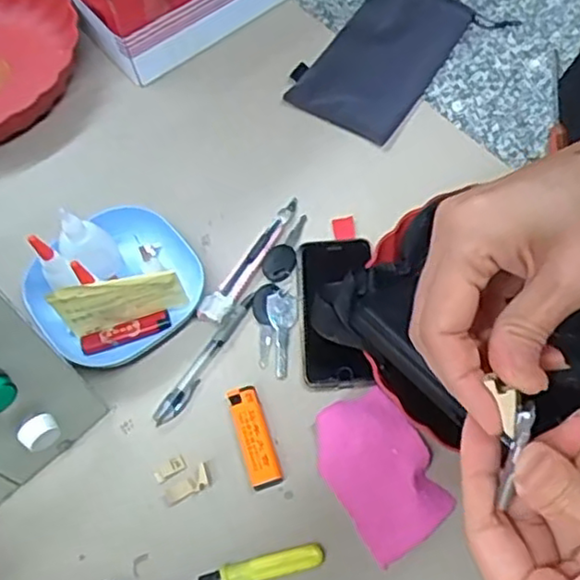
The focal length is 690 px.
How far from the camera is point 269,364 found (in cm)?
57.6

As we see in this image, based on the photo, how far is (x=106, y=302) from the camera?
567 mm

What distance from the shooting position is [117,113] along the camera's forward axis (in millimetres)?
742

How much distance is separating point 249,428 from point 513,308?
323 mm

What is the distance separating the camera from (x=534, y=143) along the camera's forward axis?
0.669 m

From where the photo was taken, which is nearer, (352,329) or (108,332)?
(352,329)

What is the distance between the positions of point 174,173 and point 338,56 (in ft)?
0.724

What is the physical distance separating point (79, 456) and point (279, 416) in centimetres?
16.3

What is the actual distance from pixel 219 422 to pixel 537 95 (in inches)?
17.94

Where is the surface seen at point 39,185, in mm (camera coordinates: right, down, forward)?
(-243, -101, 680)

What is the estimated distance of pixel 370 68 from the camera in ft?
2.375

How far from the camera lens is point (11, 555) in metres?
0.519

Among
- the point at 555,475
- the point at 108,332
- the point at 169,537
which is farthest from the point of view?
the point at 108,332

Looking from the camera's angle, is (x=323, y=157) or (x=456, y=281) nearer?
(x=456, y=281)

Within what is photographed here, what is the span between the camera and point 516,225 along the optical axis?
238 millimetres

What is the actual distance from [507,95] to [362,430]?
0.390m

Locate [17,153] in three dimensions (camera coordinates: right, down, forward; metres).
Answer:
(-0.286, -0.143, 0.736)

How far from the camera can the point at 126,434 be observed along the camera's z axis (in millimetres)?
562

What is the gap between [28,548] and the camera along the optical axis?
521 millimetres

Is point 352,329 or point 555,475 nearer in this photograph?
point 555,475

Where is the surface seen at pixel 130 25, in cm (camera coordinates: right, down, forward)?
(-16.0, -26.6, 70.7)

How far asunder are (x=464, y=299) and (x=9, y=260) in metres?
0.550

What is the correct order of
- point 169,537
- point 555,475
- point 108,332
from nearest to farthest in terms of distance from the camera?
point 555,475 → point 169,537 → point 108,332
